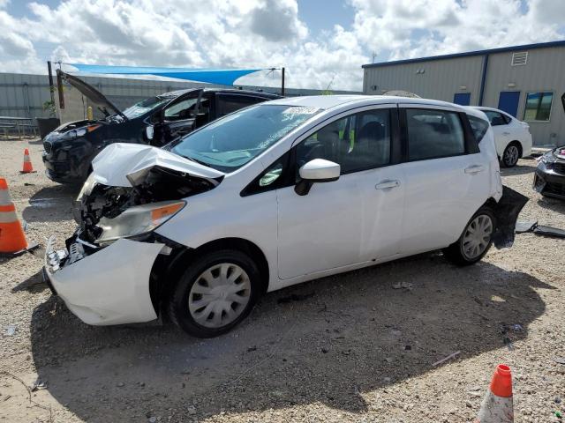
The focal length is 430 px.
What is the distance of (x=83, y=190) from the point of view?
11.5 feet

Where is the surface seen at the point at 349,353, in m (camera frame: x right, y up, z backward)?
(0.46, -0.99, -2.97)

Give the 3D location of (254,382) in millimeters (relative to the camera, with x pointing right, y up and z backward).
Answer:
(-172, -1062, -2650)

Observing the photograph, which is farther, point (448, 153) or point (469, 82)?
point (469, 82)

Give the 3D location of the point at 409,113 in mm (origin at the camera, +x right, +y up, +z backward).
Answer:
(1133, 880, -3832)

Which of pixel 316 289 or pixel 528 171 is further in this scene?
pixel 528 171

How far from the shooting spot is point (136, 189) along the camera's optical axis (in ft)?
10.2

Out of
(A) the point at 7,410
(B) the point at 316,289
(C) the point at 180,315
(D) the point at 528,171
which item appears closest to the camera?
(A) the point at 7,410

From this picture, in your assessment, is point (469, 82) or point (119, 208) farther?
point (469, 82)

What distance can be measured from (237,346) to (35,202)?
5.40 meters

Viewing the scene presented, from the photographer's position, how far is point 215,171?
119 inches

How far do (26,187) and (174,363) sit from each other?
21.9ft

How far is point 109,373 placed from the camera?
273 centimetres

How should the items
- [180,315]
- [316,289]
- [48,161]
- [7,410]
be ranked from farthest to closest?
[48,161] → [316,289] → [180,315] → [7,410]

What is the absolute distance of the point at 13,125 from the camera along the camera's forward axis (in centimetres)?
1922

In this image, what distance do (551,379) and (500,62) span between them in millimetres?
20507

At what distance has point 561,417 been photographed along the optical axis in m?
2.42

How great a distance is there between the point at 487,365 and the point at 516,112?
783 inches

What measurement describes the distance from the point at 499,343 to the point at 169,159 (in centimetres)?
274

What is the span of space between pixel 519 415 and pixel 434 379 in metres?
0.49

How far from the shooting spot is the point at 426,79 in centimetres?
2286

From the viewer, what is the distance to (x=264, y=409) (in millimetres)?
2430

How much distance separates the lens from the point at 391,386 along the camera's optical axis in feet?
8.72
